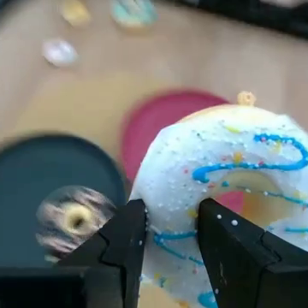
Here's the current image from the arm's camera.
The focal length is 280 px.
From where the picture was taken, the white-iced donut located at (242, 185) is about 104 millimeters away.
From the white-iced donut located at (242, 185) to the surface at (40, 51) it is 469 millimeters.
The surface at (122, 90) sits deeper in the scene than the surface at (113, 178), by 101 millimeters.
